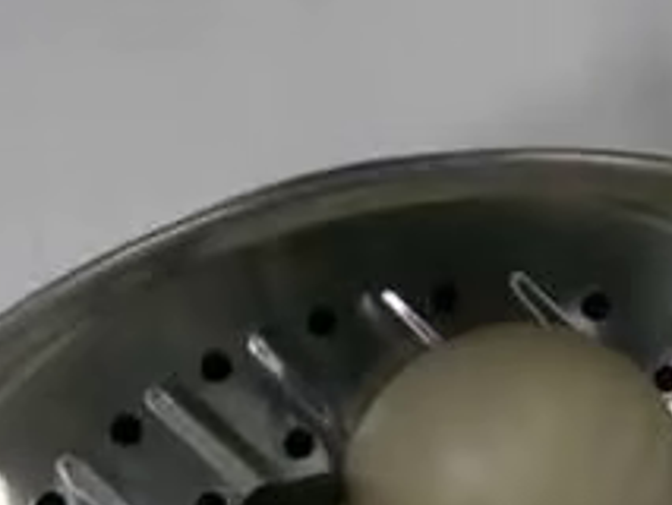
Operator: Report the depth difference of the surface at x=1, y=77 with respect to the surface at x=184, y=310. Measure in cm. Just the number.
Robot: 14.6
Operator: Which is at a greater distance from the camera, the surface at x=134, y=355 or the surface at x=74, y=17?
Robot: surface at x=74, y=17
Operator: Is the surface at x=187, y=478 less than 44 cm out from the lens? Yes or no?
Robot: Yes.
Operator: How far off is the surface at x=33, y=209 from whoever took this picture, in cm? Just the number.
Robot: 37.2
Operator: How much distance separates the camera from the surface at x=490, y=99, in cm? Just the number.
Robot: 37.9
